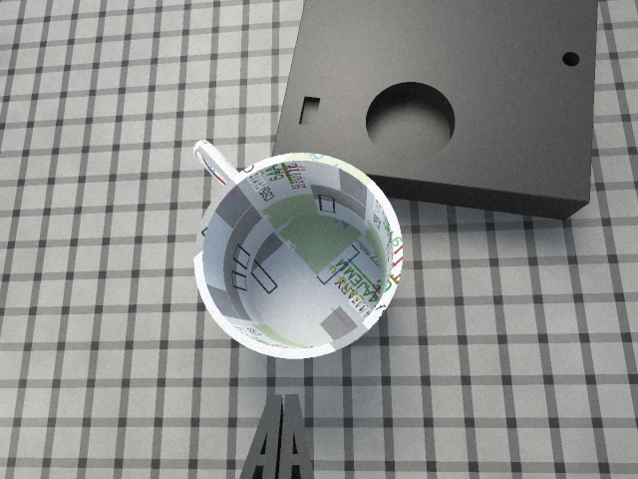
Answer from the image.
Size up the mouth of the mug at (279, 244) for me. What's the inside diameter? 0.08 m
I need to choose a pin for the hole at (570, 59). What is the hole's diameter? 0.01 m
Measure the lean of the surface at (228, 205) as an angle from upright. 1 degree
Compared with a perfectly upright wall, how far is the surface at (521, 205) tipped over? 0 degrees
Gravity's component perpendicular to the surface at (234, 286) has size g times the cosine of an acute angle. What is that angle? 87 degrees
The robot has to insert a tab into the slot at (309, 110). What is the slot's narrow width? 0.01 m
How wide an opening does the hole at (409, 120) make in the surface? 0.05 m
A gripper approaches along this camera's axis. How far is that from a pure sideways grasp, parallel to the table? 74 degrees
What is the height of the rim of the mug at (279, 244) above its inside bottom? 0.07 m
